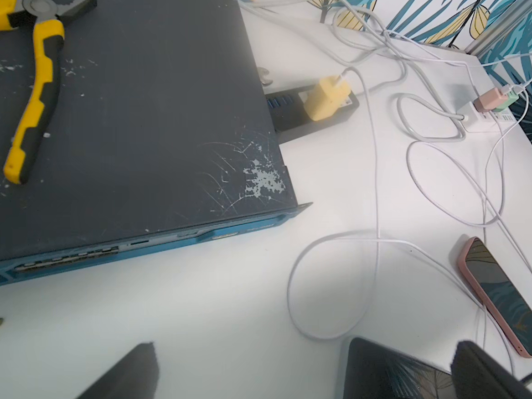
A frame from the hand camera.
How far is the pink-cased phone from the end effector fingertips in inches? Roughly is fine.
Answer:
Approximately 18 inches.
